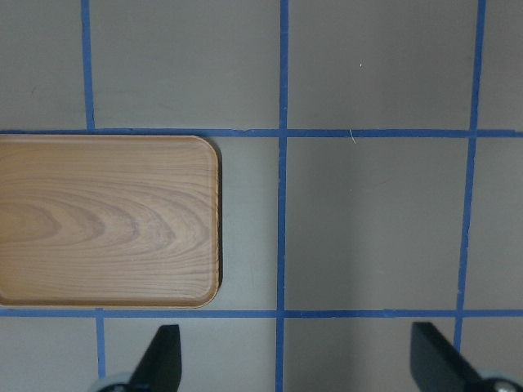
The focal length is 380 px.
(1) In which direction and by how much should the end effector translate sideways to align with the brown wooden tray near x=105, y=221? Answer in millimeters.
Solution: left 220 mm
(2) how far till the fingertips are even with the brown wooden tray
Answer in millimeters.
Solution: about 331 mm
